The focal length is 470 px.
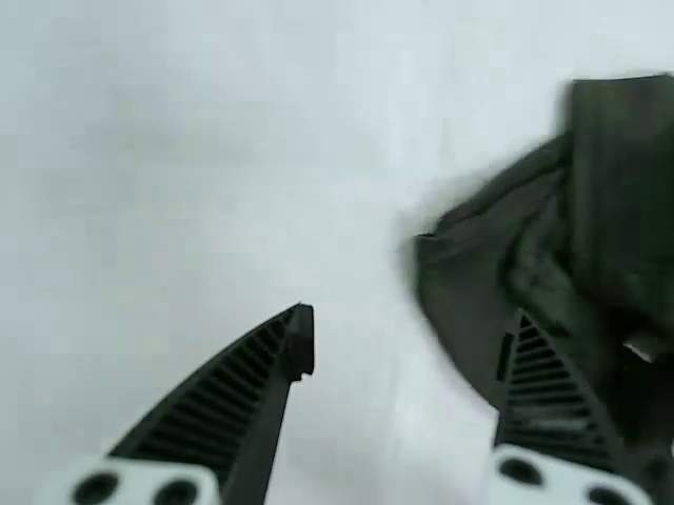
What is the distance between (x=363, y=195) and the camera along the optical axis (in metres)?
0.277

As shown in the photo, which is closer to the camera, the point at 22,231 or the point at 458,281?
the point at 458,281

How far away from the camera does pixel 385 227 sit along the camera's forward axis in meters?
0.276

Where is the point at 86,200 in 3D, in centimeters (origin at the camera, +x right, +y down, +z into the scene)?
(-16.0, -3.4, 30.7)

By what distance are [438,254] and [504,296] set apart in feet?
0.142

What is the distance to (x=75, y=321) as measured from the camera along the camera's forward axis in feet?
1.016

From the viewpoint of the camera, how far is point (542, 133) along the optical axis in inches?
10.31

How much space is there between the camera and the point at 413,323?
27.4 centimetres

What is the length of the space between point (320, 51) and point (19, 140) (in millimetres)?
208

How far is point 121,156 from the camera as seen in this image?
0.303 metres

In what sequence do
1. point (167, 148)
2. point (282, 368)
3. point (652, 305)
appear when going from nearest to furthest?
point (282, 368), point (652, 305), point (167, 148)

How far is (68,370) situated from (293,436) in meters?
0.154

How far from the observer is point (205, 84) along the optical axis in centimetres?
29.3

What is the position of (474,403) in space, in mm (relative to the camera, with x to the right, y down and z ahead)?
(78, 85, 269)

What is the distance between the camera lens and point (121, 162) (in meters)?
0.303

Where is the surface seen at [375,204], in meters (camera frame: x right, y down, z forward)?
(0.023, -0.028, 0.276)

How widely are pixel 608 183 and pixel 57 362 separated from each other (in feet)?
1.141

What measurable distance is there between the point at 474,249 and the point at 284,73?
152 mm

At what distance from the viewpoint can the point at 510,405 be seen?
0.298ft

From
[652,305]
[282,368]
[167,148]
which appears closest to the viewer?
[282,368]

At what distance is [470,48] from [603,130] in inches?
3.33

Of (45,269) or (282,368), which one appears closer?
(282,368)
